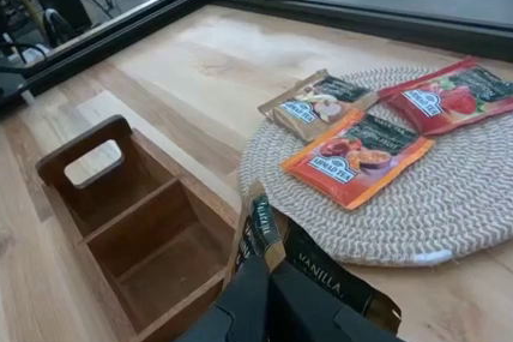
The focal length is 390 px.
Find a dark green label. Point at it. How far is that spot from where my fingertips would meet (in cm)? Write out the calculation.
Where the fingertips would meet: at (266, 269), depth: about 10.9 cm
Dark green label: at (382, 135), depth: about 26.3 cm
Ahead = object depth - fingertip depth = 26.3 - 10.9 = 15.4 cm
Right of the fingertips: about 9.4 cm
Down from the fingertips: about -6.4 cm
Straight-line distance = sqrt(ahead^2 + right^2 + down^2) = sqrt(15.4^2 + 9.4^2 + (-6.4)^2) = 19.1 cm
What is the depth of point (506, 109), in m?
0.25
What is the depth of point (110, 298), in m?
0.18
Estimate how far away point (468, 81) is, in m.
0.28
